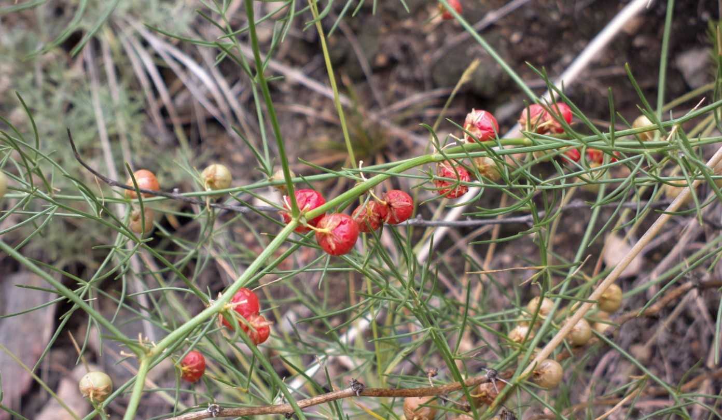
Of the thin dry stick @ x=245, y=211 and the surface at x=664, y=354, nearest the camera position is the thin dry stick @ x=245, y=211.
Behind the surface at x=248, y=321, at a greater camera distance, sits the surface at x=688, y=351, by 7.9 centimetres.
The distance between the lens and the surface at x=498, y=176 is 11.4 centimetres.
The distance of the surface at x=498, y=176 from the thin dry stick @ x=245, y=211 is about 4.2 centimetres.
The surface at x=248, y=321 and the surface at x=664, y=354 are 12.2 centimetres apart.
